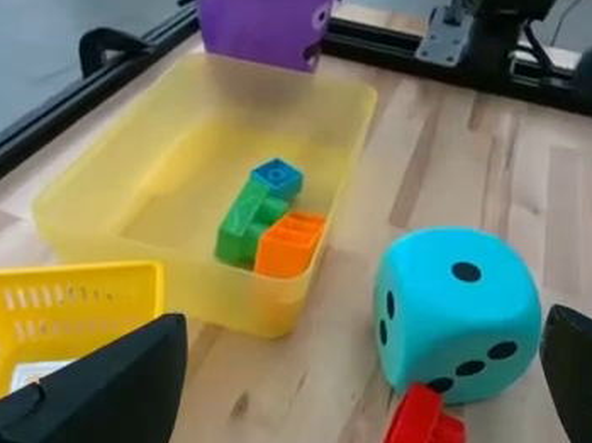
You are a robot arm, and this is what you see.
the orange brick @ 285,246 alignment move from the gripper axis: left 2.9 cm, then down 6.6 cm
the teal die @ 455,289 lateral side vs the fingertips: right
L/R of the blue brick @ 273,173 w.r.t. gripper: left
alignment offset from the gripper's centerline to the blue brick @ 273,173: left 4.5 cm, then down 4.8 cm
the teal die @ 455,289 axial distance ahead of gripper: 17.9 cm
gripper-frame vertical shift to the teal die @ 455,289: down 7.5 cm
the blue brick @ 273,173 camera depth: 44.7 cm
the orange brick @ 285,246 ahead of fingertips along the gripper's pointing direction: 22.2 cm
